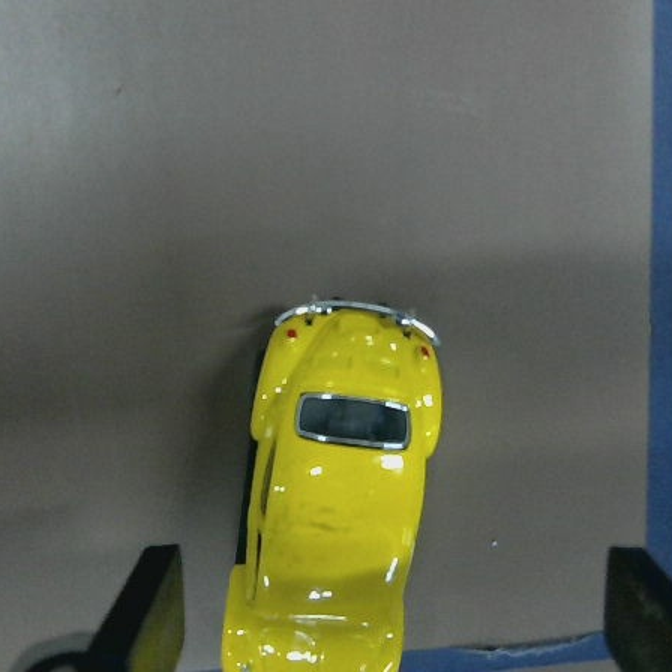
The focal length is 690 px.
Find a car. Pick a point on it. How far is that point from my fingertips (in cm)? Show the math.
Where the fingertips would meet: pixel (387, 563), depth ≈ 16.0 cm
Car: pixel (348, 401), depth ≈ 15.4 cm
Forward = object depth - fingertip depth = 15.4 - 16.0 = -0.6 cm
Right of the fingertips ≈ -0.9 cm
Down from the fingertips ≈ -3.8 cm
Distance = √(forward² + right² + down²) = √((-0.6)² + (-0.9)² + (-3.8)²) = 4.0 cm
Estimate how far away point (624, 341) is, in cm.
18.6
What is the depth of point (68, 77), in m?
0.17
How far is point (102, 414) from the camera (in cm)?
18.4
